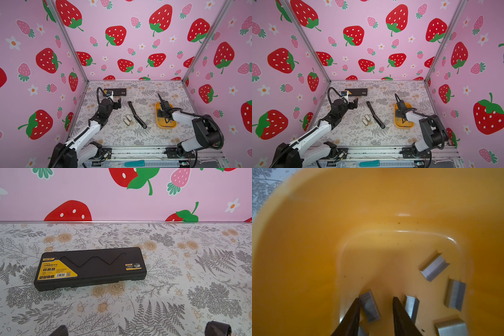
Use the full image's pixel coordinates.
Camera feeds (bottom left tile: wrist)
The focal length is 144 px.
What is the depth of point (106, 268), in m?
0.347
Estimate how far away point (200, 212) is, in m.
0.597
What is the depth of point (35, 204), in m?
0.456
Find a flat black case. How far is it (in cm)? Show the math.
Pixel: (91, 267)
Edge pixels: (36, 272), (143, 260)
Apparent size = sqrt((143 - 36)^2 + (272 - 260)^2) = 108 px
Real size: about 24.5 cm
Distance from the camera = focal length * real size / apparent size = 144 * 24.5 / 108 = 32.7 cm
